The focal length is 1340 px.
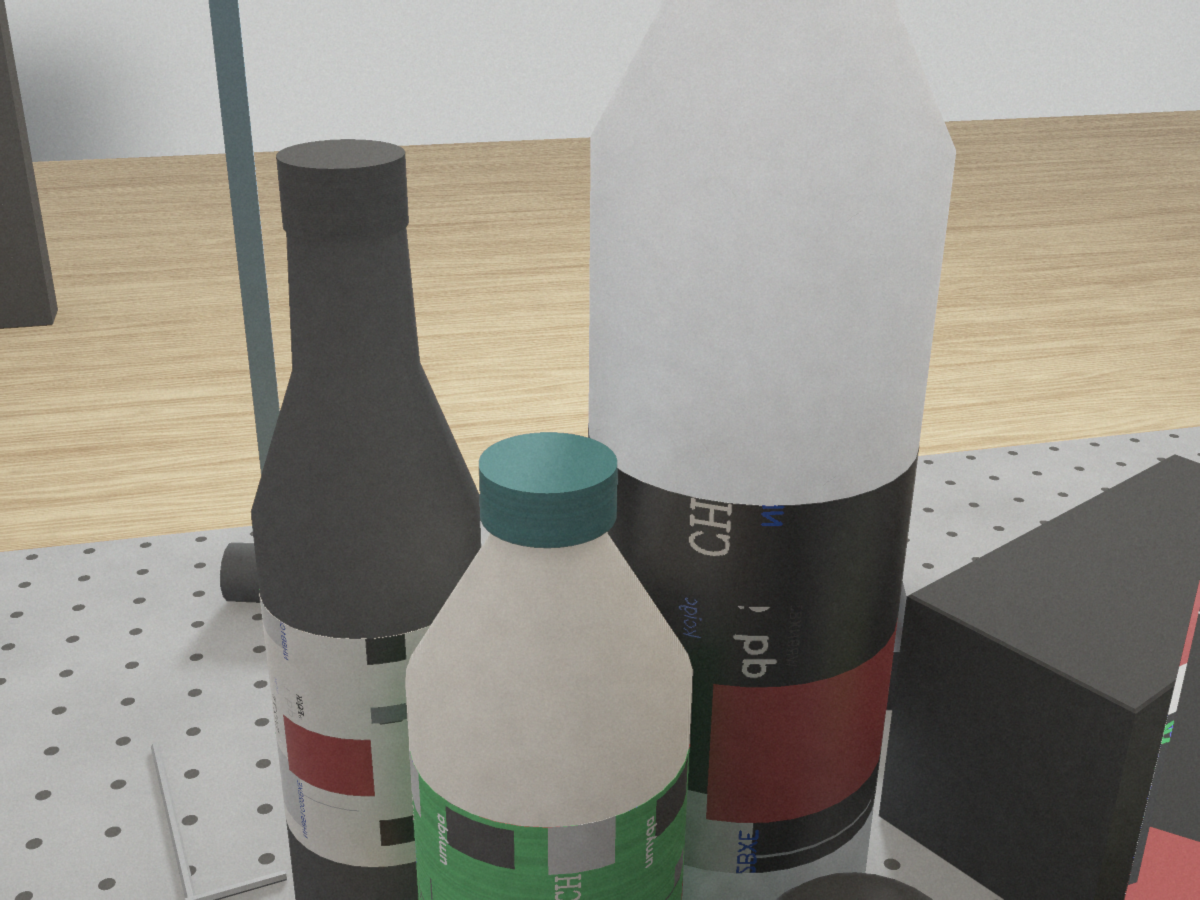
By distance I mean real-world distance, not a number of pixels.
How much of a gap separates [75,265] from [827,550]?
3512 mm

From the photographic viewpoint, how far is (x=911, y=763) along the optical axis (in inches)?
16.94

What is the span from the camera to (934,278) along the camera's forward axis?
320 mm

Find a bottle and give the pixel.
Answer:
(353, 522)

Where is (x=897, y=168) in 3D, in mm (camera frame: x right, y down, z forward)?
(65, -62, 293)

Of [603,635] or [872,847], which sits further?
[872,847]

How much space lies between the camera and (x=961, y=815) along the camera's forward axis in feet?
1.376

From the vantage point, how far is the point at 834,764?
0.362 metres

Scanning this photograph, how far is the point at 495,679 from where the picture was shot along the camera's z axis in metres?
0.285

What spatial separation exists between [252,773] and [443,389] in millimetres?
2333

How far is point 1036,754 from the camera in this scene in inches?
15.33

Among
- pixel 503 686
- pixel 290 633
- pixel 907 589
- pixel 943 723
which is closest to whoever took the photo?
pixel 503 686

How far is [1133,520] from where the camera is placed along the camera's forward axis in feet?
1.496

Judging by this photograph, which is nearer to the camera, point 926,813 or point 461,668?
point 461,668

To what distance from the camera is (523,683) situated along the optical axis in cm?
28.3

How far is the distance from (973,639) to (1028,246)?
140.64 inches

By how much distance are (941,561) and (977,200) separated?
3.810 meters

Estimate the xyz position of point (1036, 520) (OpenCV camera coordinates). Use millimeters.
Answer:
(209, 34, 640)
